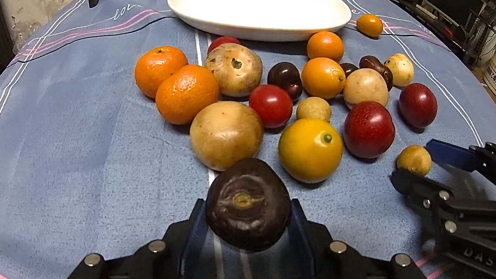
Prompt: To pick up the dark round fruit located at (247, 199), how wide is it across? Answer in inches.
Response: 1.7 inches

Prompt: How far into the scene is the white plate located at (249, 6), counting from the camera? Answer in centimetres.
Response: 28.5 centimetres

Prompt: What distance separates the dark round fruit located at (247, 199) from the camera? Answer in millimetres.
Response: 108 millimetres

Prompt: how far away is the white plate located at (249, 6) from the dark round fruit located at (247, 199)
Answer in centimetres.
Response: 29.2 centimetres

